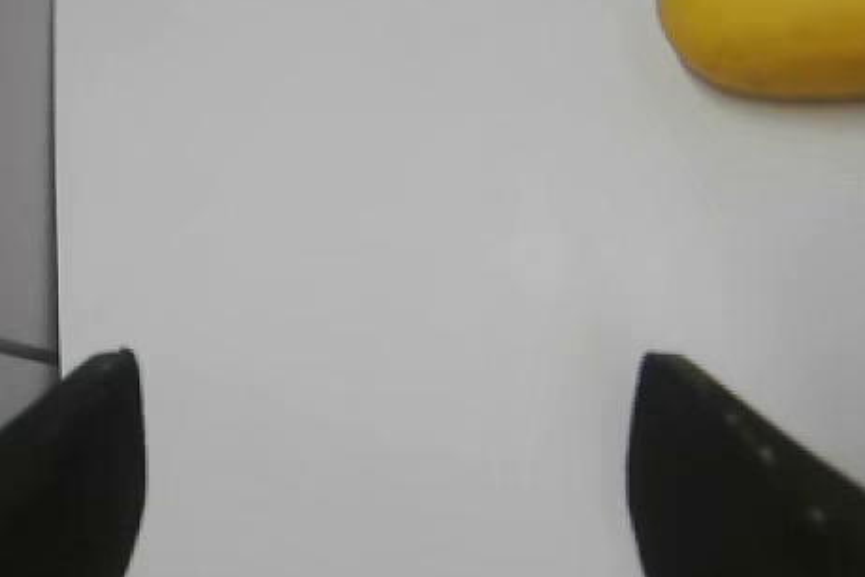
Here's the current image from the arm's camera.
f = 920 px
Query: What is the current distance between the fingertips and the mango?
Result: The distance from the fingertips to the mango is 10.5 inches.
